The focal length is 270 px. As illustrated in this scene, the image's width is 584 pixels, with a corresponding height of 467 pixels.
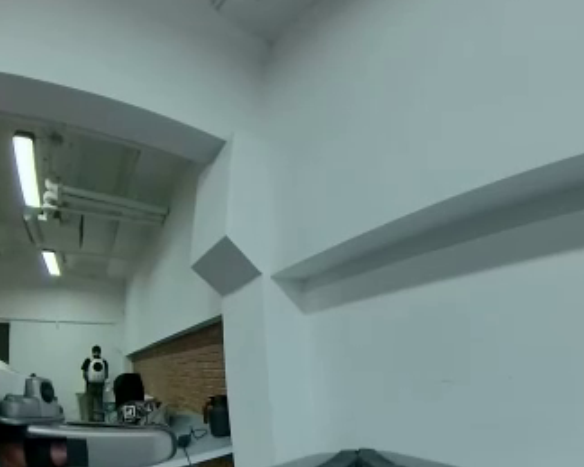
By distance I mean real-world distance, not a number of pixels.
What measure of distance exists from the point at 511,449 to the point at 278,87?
181.0cm

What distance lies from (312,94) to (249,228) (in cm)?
63.1

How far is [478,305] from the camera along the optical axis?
0.573 m

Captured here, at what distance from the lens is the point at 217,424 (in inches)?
47.81

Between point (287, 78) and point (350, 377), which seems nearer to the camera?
point (350, 377)

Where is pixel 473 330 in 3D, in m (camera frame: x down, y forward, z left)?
(0.232, 0.563, -0.461)

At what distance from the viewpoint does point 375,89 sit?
887 mm

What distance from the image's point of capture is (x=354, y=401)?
79.3 cm

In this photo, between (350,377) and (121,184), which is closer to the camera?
(350,377)

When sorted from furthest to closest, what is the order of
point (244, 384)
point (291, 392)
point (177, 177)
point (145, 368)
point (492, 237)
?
point (145, 368)
point (177, 177)
point (244, 384)
point (291, 392)
point (492, 237)

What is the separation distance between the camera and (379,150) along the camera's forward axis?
2.610 feet

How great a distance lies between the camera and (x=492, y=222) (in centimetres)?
60.4

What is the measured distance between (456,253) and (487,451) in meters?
0.553

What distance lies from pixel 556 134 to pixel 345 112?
68.8 centimetres

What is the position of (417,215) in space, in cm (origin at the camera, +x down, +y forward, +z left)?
(-5.7, 65.5, -31.2)

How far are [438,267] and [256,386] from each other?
805 millimetres

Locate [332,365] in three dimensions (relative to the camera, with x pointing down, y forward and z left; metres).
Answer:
(0.479, 0.913, -0.137)

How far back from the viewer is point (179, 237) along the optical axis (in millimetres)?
2582

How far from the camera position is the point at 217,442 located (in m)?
1.145

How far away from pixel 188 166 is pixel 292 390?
2578 mm

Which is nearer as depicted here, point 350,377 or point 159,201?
point 350,377

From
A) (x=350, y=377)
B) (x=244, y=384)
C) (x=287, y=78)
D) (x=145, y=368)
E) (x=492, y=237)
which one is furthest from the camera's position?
(x=145, y=368)

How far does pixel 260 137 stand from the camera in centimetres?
135.7
